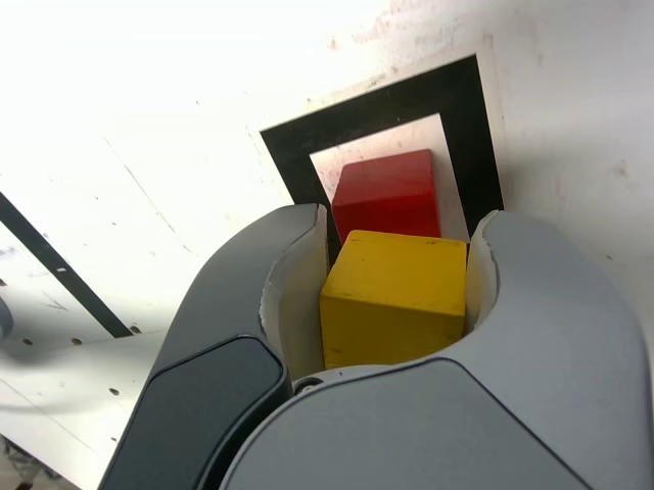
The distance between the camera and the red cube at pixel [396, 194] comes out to 15.3 centimetres.
